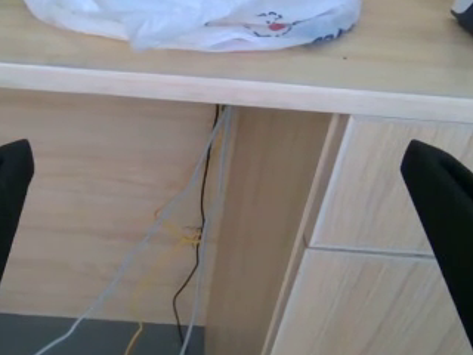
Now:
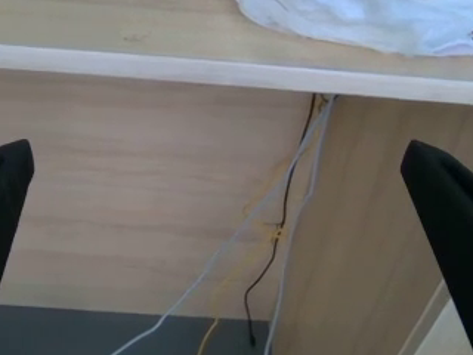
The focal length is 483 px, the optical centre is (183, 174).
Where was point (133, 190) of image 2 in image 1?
[47, 191]
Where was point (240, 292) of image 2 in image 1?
[166, 296]
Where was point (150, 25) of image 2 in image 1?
out of view
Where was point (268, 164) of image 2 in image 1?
[179, 167]
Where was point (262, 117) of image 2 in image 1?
[166, 118]
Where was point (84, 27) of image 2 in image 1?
out of view
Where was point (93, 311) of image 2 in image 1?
[23, 314]
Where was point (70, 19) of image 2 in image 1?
out of view
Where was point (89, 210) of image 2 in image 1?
hidden
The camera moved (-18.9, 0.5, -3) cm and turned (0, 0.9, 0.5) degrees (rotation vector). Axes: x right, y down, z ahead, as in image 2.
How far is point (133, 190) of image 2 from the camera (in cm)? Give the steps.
Match in image 1: (47, 191)
Lens distortion: small
Corrected for the turn = (47, 191) rotated by (0, -0.9, -0.5) degrees = (39, 192)
Disparity in x = 39 − 133 = -94 px
Pixels from centre = 39 − 183 = -144 px
Depth = (focal length × move right − pixels from centre × move ahead) / disparity = (483 × (-18.9) − (-144) × (-3)) / (-94) = (-9128.7 − 432) / (-94) = -9560.7 / (-94) = 101.7 cm
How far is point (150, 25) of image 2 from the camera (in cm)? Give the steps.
Match in image 1: out of view, so can't triangulate
Estimated depth ≈ 40.6 cm
